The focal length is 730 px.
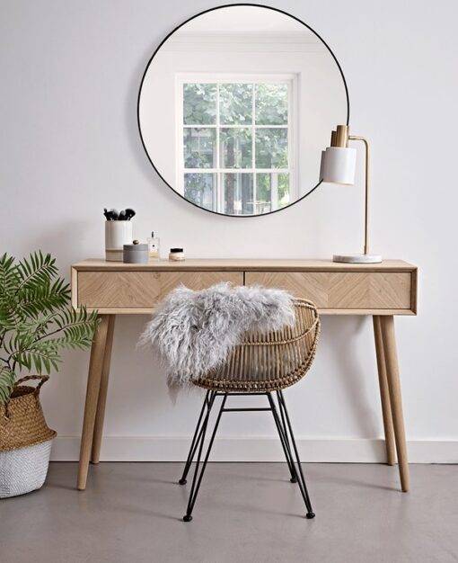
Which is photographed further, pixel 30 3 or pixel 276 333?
pixel 30 3

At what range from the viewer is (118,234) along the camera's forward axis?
9.47ft

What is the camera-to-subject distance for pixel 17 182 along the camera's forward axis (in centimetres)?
306

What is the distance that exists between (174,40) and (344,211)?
99 cm

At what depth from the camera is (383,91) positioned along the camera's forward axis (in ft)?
9.87

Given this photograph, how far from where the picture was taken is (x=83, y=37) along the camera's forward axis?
3.01m

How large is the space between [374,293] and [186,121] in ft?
3.48

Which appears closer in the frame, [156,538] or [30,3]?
[156,538]

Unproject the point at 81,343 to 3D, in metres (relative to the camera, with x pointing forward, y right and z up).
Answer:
(2.66, -0.54, -0.22)

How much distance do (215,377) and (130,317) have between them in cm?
80

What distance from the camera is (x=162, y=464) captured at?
10.0 ft

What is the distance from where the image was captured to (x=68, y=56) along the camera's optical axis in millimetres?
3014

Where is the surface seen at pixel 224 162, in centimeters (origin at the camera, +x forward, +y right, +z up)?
(306, -2, 50)

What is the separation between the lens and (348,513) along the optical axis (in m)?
2.51

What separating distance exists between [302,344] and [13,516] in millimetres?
1151

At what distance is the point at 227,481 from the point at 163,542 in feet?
1.93

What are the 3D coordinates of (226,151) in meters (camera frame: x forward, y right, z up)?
(3.05, -0.01, 0.54)

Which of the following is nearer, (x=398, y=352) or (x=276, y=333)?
(x=276, y=333)

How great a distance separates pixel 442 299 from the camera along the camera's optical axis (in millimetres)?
3074

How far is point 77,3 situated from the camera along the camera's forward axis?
2996 millimetres

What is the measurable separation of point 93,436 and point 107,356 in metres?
0.34
